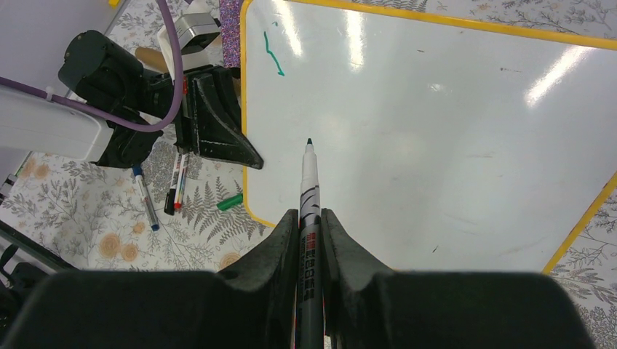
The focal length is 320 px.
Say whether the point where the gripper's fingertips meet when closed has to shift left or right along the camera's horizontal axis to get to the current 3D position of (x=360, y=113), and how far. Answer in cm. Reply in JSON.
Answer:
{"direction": "right", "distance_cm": 4.9}

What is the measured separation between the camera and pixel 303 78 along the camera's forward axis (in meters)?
0.310

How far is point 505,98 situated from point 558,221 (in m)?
0.128

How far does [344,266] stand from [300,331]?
2.7 centimetres

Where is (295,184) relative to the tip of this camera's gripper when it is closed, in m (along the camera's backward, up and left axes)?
(-0.222, 0.011, 0.019)

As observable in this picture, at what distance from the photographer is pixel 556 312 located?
3.1cm

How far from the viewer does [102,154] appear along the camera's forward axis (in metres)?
0.370

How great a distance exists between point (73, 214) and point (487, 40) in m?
0.637

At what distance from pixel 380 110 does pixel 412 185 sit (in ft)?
0.278

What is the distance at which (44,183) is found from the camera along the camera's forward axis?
56.4 cm

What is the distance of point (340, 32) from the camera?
0.276m

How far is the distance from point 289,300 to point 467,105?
0.249 metres

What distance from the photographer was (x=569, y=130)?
0.250m

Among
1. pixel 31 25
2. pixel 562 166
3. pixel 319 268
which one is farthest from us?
pixel 31 25

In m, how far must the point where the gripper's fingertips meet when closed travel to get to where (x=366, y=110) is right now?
0.183

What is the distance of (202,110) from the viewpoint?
0.351 metres

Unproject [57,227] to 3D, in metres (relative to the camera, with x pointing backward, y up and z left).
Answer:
(-0.531, -0.084, 0.433)

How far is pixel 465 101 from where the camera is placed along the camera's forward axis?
0.883 ft

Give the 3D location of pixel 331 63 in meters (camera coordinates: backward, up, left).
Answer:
(-0.293, 0.107, -0.019)

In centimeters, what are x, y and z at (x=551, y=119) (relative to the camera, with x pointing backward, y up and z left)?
(-25.1, 4.7, -19.4)

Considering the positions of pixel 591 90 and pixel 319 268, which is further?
pixel 591 90

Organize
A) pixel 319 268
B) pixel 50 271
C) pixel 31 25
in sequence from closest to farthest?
pixel 319 268, pixel 50 271, pixel 31 25

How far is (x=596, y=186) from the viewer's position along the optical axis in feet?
0.849

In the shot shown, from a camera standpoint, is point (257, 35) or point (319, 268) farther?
point (257, 35)

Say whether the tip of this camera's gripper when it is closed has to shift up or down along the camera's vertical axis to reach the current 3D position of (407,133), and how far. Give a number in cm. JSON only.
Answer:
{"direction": "up", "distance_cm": 6.1}

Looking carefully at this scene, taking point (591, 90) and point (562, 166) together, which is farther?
point (562, 166)

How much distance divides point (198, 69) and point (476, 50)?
0.918 ft
